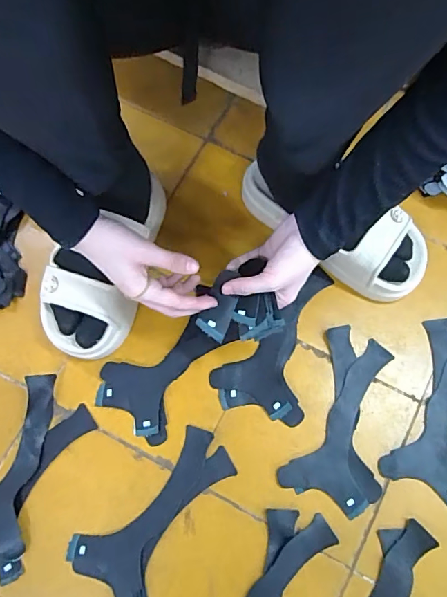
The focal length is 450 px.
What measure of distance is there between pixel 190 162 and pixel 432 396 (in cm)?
43.3

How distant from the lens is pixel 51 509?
0.49 m

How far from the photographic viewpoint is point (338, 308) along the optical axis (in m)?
0.55

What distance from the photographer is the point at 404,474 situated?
475 mm

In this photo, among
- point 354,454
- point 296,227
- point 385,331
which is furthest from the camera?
point 385,331

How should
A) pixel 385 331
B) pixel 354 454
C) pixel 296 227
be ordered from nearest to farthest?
1. pixel 296 227
2. pixel 354 454
3. pixel 385 331

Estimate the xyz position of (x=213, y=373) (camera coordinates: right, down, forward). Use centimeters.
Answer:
(-1.1, 9.1, 52.8)

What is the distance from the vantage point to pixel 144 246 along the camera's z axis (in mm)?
427

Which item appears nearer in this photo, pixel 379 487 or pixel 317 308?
pixel 379 487

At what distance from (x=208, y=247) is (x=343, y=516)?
1.171ft

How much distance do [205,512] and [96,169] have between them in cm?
36.8

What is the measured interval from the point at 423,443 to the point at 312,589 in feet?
0.65

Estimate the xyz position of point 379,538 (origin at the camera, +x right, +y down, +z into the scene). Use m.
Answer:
(0.168, 0.258, 0.453)

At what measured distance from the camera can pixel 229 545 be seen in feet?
1.52

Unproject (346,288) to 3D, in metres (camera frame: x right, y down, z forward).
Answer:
(0.154, -0.011, 0.552)

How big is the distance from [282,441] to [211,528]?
123 millimetres

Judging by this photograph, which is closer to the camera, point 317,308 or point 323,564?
point 323,564

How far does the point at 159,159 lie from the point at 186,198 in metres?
0.07

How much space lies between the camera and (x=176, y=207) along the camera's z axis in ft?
1.99

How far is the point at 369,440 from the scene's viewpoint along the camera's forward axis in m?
0.49

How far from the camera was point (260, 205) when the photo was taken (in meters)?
0.57

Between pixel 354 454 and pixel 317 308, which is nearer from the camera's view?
pixel 354 454

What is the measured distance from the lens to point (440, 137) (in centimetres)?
34.2
